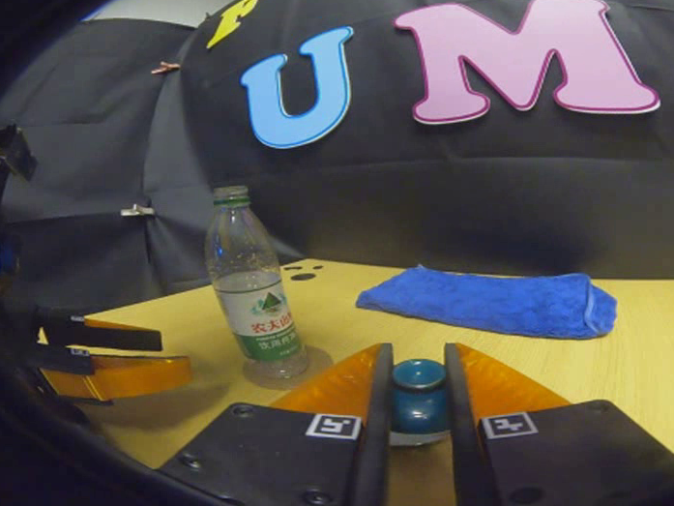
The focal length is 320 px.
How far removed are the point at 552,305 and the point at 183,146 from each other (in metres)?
1.09

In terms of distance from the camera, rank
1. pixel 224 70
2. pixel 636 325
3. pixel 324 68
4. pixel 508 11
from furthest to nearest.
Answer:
pixel 224 70 > pixel 324 68 > pixel 508 11 > pixel 636 325

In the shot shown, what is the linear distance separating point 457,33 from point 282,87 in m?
0.42

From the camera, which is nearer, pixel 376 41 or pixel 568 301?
pixel 568 301

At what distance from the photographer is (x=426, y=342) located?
342 mm

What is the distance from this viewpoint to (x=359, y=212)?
0.64 metres

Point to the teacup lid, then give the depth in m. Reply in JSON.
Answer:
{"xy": [418, 380], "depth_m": 0.116}

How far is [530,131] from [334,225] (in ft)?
1.56

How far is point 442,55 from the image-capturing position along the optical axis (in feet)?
1.27

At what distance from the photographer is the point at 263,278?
260 millimetres

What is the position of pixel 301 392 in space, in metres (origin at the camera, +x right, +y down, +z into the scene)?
(-0.016, 0.057, 0.101)

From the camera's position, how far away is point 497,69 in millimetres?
340

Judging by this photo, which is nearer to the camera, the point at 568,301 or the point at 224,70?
the point at 568,301

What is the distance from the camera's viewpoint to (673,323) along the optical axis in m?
0.19

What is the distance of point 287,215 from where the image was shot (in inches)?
30.47

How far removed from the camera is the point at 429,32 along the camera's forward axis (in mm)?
385

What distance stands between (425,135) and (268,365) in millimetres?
450

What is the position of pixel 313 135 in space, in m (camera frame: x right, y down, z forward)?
(-0.060, -0.276, 0.610)
